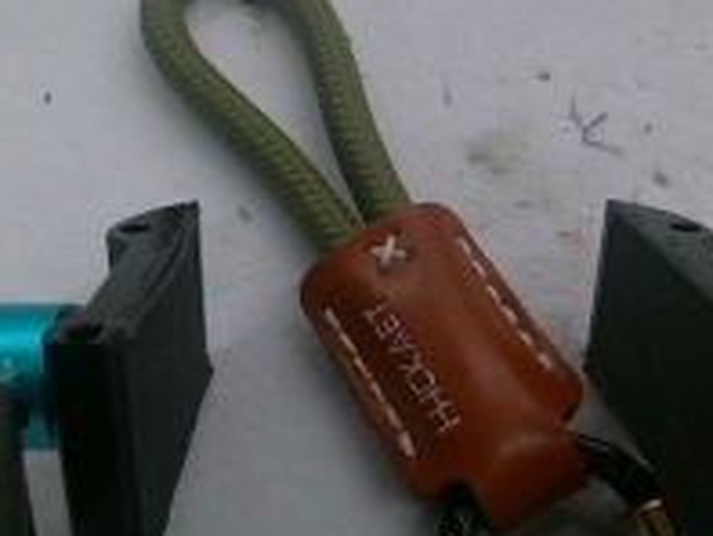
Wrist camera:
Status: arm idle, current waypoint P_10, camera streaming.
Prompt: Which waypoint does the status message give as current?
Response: P_10

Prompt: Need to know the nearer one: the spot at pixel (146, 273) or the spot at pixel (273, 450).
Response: The spot at pixel (146, 273)

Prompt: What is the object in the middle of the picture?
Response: It is a keychain with a brown leather piece and a looped green cord.

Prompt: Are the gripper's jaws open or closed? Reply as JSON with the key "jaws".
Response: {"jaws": "open"}

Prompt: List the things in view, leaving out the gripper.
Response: keychain, pale speckled surface

